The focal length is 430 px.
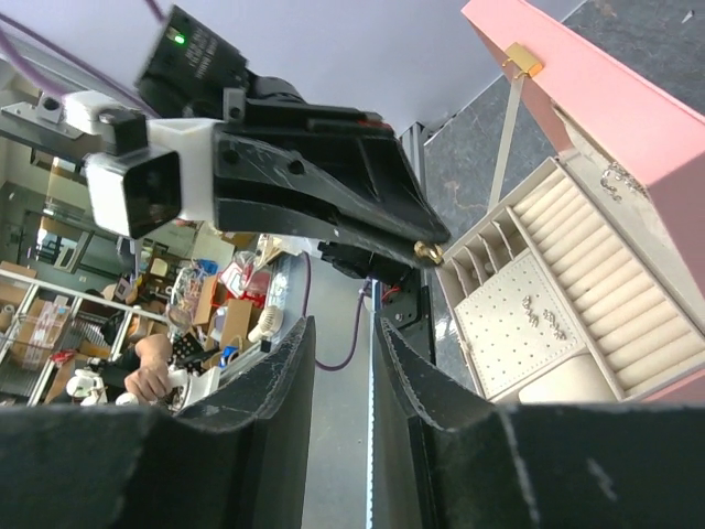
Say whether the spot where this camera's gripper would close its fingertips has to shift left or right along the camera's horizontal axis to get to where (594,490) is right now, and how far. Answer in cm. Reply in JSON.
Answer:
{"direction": "right", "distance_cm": 1.9}

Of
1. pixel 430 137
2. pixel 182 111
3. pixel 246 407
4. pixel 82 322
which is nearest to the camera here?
pixel 246 407

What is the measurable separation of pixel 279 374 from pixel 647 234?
0.32m

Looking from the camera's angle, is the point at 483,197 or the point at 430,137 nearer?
the point at 483,197

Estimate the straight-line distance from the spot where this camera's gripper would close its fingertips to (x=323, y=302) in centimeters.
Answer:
73.0

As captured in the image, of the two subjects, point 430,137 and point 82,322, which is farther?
point 82,322

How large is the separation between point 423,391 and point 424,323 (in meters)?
0.52

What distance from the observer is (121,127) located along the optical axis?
0.20 meters

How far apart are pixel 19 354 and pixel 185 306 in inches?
45.44

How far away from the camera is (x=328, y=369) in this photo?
757 millimetres

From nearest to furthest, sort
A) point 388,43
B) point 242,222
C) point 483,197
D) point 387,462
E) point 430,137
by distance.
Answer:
point 387,462
point 242,222
point 483,197
point 388,43
point 430,137

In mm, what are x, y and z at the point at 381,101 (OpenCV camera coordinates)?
(57, -300, 787)

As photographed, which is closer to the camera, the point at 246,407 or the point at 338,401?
the point at 246,407

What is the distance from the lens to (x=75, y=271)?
137.08 inches

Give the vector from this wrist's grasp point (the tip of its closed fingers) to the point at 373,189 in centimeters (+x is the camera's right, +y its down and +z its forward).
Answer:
(1.4, -6.0, 7.1)

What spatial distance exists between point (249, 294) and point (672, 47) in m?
2.85

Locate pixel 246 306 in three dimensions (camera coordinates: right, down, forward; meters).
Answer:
(-0.732, 0.289, 3.018)

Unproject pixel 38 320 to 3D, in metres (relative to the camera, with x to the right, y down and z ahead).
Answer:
(-2.299, 0.401, 3.133)

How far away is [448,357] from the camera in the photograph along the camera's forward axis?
1.759 feet

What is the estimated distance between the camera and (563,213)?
38.5 centimetres

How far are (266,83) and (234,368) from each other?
35.74 inches

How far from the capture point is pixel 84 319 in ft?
11.15

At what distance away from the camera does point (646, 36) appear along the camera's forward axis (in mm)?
463

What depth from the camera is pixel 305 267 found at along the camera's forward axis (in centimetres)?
100.1

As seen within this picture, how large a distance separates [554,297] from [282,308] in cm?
74.9

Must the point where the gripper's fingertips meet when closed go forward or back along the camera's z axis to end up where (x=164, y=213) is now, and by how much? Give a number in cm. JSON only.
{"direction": "forward", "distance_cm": 8.1}

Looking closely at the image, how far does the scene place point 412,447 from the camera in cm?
6.4
